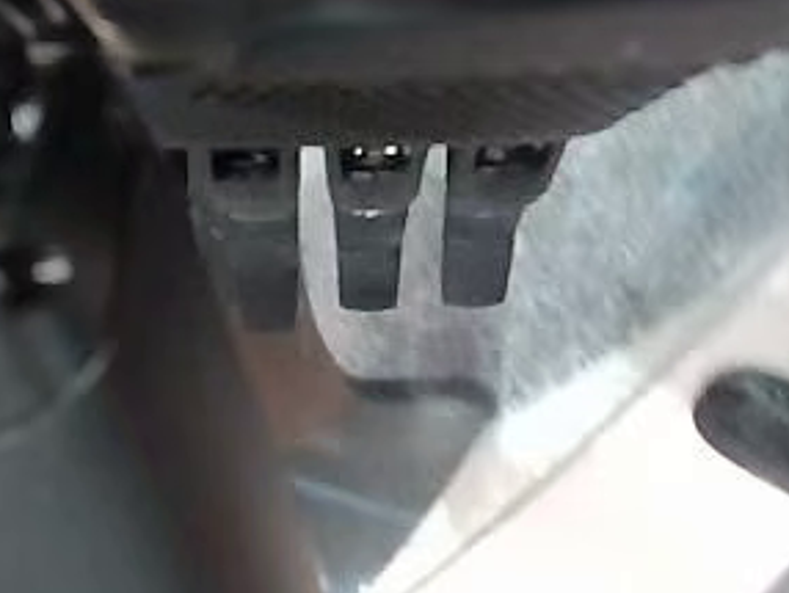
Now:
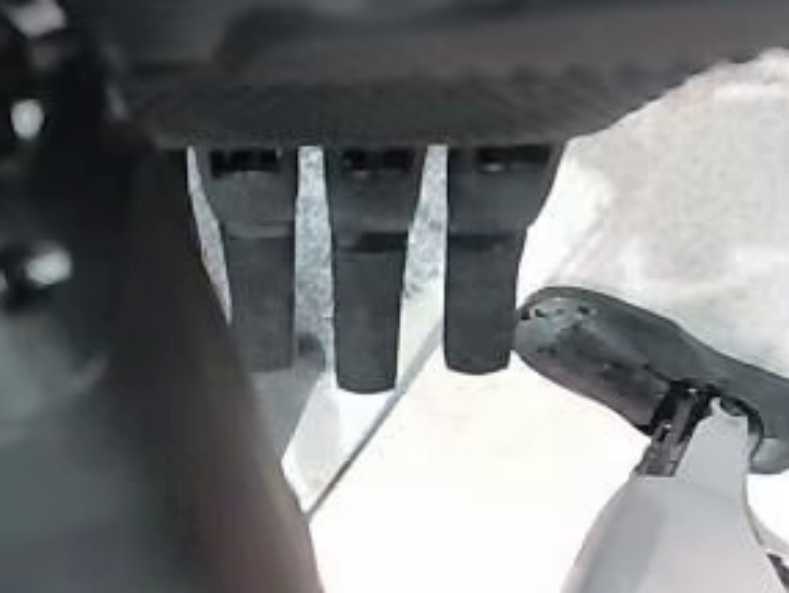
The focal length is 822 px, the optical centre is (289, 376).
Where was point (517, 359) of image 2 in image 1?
[695, 434]
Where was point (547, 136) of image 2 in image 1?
on the gripper
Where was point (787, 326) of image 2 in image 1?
out of view
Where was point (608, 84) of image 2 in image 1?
on the gripper
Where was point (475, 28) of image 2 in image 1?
on the gripper
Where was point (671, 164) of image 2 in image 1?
out of view
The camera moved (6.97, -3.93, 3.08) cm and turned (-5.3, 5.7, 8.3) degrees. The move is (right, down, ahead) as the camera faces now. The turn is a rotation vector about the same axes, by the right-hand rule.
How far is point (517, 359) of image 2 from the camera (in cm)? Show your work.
Match in image 1: (695, 434)
Lens distortion: small
With the camera's turn undone = (695, 434) rotated by (5.3, -5.7, -8.3) degrees = (597, 306)
Disparity in x = 597 - 517 = 80 px
Pixels from centre = 597 - 289 = 308 px
Depth = (focal length * move right - pixels from centre * move ahead) / disparity = (822 * 6.97 - 308 * 3.08) / 80 = (5729.34 - 948.64) / 80 = 4780.7 / 80 = 59.8 cm
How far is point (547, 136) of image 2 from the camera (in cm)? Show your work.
Match in image 1: it moves with the camera, so can't triangulate
Depth ≈ 7.5 cm
